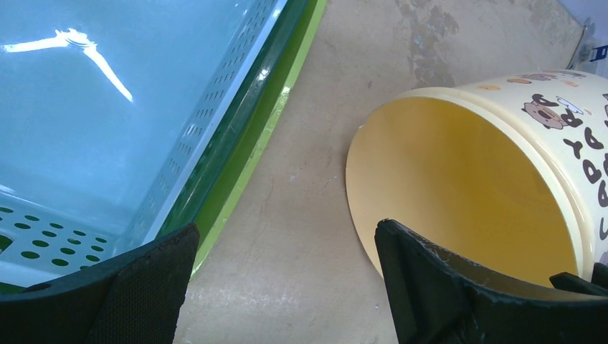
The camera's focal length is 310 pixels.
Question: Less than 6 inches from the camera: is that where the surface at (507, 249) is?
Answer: nope

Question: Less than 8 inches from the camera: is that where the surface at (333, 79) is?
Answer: nope

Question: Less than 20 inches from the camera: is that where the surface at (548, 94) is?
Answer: yep

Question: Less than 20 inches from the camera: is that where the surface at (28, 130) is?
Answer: yep

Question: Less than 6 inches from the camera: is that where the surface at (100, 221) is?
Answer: nope

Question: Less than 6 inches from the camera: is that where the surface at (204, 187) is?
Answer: nope

